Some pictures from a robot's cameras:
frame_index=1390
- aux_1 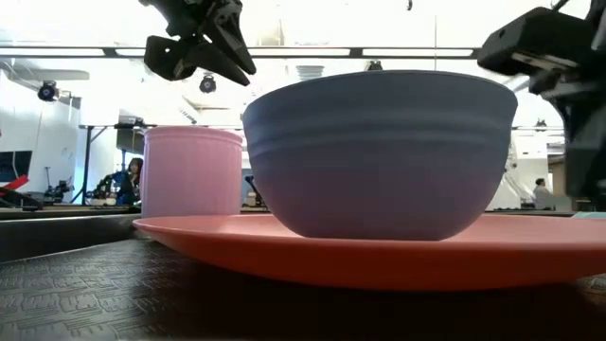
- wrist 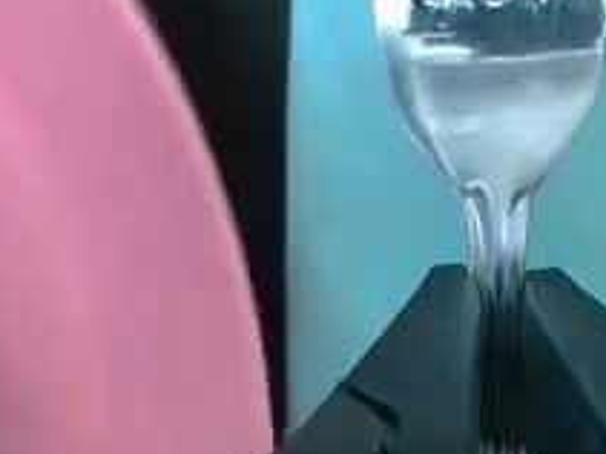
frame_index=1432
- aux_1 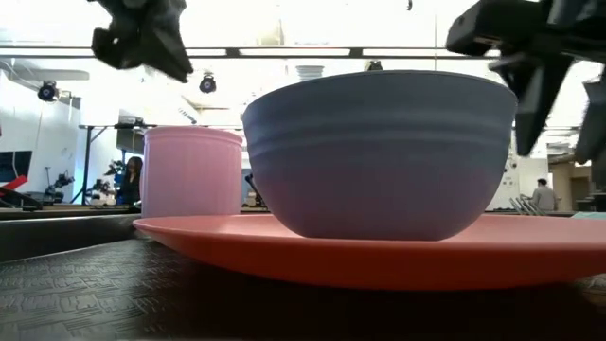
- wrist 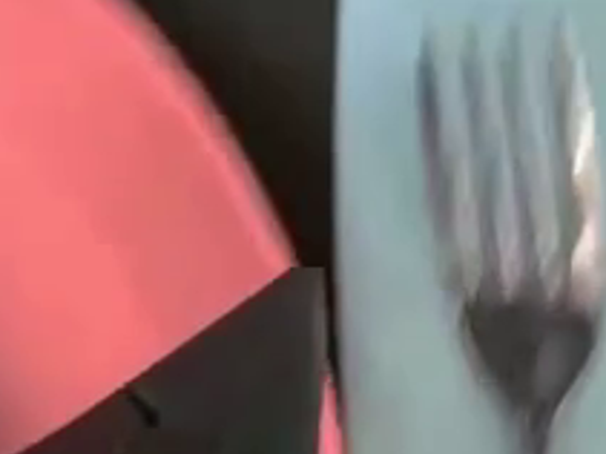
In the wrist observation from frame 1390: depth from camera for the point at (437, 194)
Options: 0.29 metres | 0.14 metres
0.14 metres
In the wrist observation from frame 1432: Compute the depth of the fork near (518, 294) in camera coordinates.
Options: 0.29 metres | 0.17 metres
0.17 metres
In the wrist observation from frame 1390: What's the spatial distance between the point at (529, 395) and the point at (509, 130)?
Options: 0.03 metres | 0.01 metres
0.03 metres
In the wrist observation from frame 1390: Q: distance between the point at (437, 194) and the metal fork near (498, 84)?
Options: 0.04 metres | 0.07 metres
0.04 metres
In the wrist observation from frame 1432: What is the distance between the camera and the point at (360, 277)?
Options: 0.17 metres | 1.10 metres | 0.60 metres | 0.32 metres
0.17 metres
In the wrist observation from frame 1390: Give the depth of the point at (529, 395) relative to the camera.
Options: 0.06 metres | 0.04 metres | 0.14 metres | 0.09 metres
0.09 metres
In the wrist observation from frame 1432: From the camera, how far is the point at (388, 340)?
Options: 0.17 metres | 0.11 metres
0.17 metres
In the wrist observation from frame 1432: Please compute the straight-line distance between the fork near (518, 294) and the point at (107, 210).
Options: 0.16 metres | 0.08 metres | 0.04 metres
0.08 metres
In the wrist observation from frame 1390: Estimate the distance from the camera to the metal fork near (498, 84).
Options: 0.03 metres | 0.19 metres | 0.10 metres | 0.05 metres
0.10 metres
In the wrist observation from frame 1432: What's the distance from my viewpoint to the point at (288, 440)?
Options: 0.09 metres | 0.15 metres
0.09 metres
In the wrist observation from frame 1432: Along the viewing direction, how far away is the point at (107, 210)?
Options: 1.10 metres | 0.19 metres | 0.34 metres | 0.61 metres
0.19 metres
